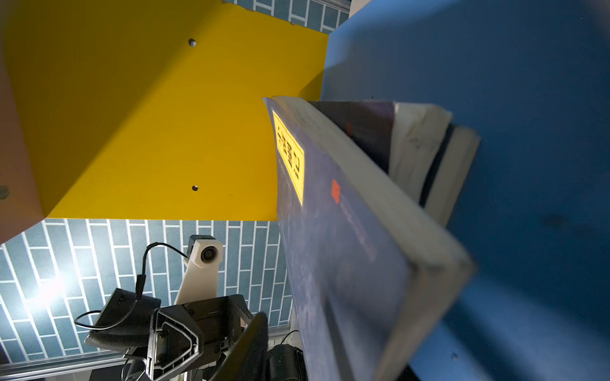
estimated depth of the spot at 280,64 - 216 millimeters
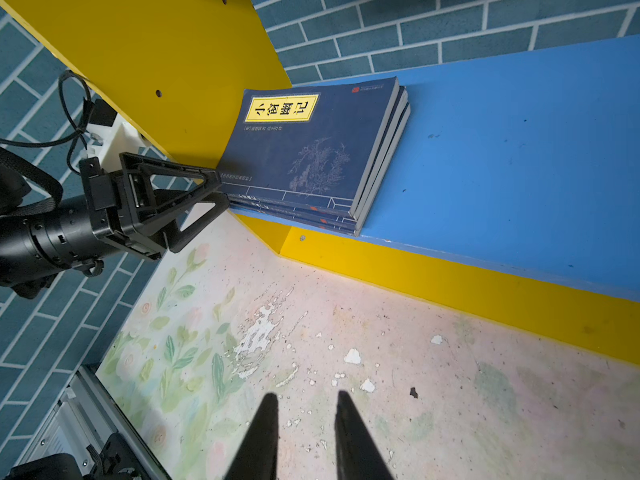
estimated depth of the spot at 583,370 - 262 millimeters
